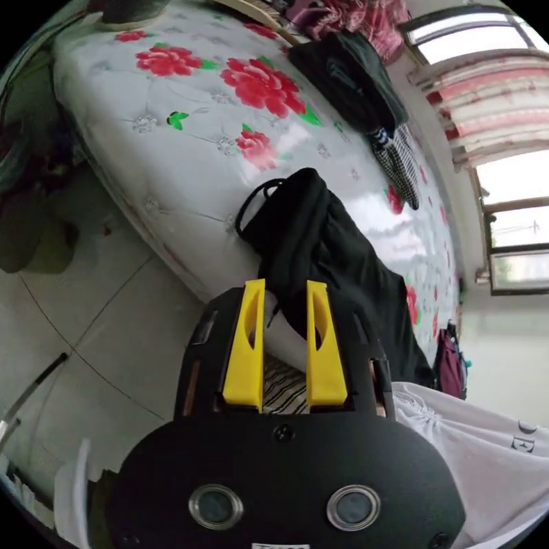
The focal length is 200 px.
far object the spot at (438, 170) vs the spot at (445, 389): the spot at (438, 170)
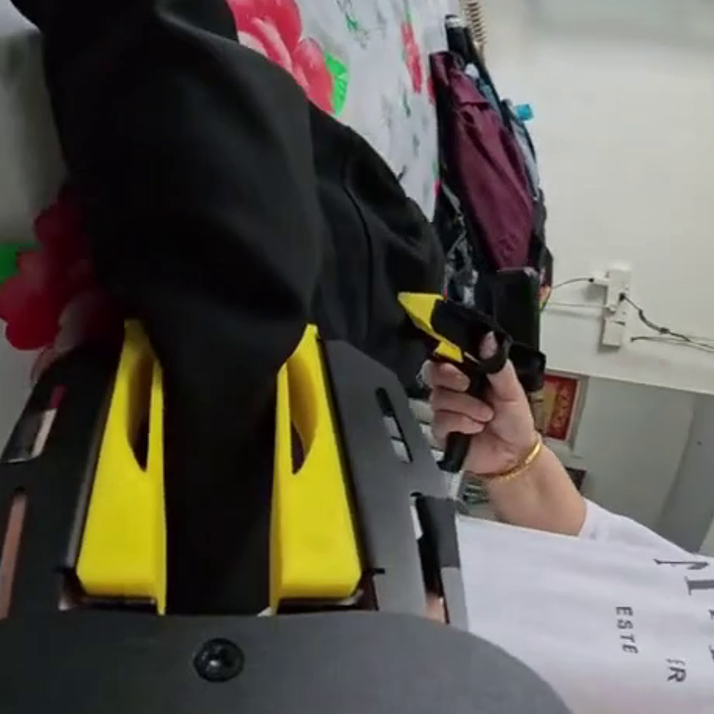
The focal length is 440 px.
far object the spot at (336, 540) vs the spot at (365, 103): the spot at (365, 103)
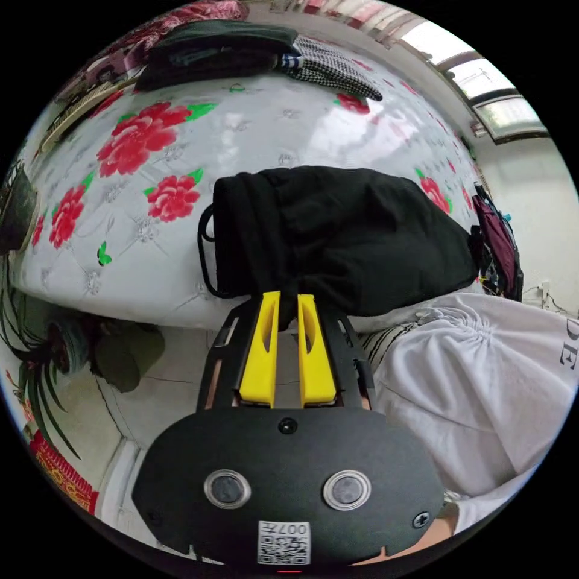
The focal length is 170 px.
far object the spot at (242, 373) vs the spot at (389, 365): the spot at (389, 365)
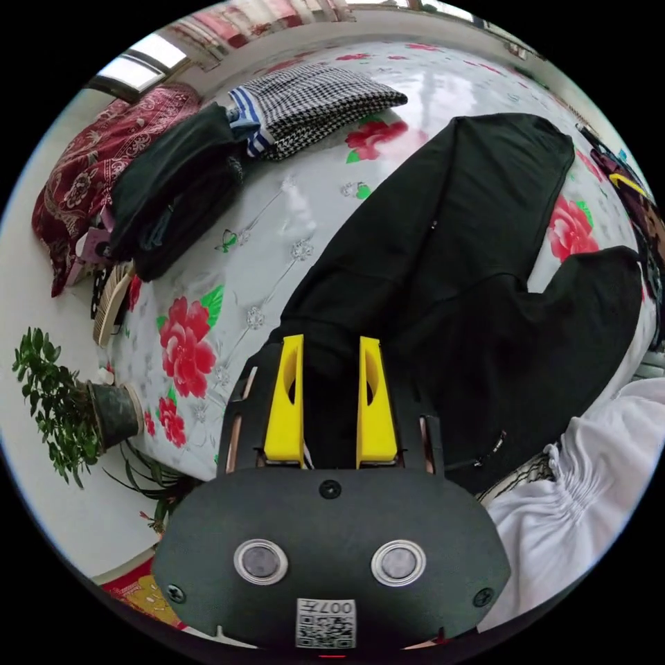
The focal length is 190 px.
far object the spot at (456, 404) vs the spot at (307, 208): the spot at (307, 208)
